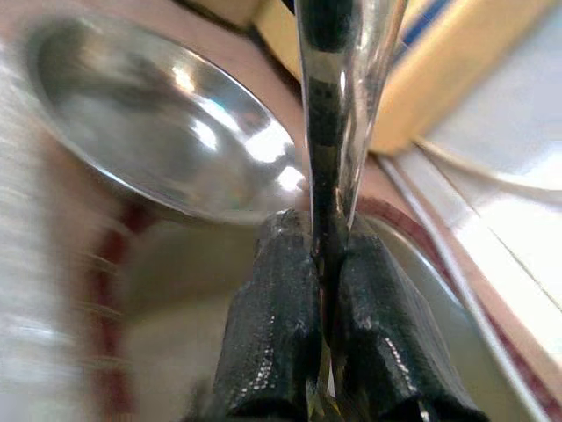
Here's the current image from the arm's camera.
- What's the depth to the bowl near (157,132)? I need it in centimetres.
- Estimated at 21.8 cm.
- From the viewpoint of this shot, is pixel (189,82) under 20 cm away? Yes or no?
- no
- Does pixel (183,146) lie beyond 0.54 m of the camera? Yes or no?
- no
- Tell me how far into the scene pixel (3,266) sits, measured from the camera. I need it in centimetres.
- Roughly 9.7 cm from the viewpoint.
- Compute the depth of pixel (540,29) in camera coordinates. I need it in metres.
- 0.374 m, roughly.
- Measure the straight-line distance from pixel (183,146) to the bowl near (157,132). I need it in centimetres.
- About 1.8 cm.
